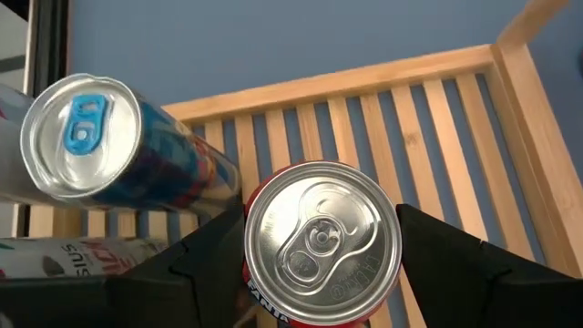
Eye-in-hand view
The distance from the camera to the red Fanta can near (321, 241) comes out to 0.112 meters.
The distance between the lens and the spot at pixel (212, 35) is 0.296 meters.
How much farther the spot at pixel (343, 287) is than the spot at pixel (482, 297) from the camera: 0.045 meters.
The straight-line distance between the red Fanta can near (321, 241) and the slim can near (110, 149) is 0.087 meters.
The image puts the slim can near (110, 149) at a depth of 0.112 meters.
The image puts the spot at pixel (535, 134) at a depth of 0.218 meters.
The actual distance between the spot at pixel (543, 127) and the spot at pixel (535, 134) is close to 0.009 meters.
The spot at pixel (434, 122) is at a depth of 0.237 meters.
